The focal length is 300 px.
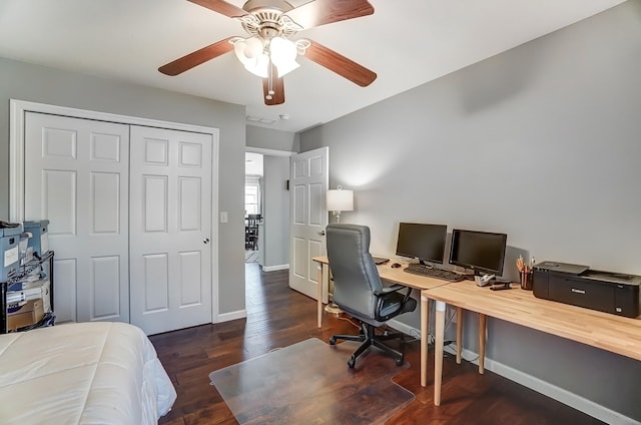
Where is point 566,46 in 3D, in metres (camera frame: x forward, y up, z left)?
(1.91, 1.07, -1.59)

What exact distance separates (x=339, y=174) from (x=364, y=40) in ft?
6.38

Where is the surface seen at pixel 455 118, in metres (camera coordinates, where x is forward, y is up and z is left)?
(2.56, 0.81, -1.17)

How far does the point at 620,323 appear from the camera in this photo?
1437mm

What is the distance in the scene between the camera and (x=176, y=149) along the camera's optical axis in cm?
300

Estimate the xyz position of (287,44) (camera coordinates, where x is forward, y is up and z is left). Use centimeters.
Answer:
(153, 87, 17)

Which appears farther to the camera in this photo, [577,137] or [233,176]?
[233,176]

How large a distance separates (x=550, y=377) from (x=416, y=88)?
8.31 feet

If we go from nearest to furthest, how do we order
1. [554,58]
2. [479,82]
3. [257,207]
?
[554,58], [479,82], [257,207]

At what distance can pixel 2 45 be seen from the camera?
6.88ft

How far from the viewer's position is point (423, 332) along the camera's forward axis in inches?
78.7

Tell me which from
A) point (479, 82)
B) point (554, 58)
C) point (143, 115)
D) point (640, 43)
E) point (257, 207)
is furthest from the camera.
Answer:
point (257, 207)

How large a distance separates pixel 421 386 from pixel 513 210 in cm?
143

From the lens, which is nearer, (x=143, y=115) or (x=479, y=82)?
(x=479, y=82)

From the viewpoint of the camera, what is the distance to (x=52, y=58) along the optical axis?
229 centimetres

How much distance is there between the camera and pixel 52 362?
1121mm

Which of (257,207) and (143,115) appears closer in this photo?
(143,115)

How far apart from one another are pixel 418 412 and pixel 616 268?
145cm

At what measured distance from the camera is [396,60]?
229 centimetres

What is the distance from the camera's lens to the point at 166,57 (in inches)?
87.5

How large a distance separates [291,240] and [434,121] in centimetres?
259

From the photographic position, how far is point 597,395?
177 cm

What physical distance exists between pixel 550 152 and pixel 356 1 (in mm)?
1673
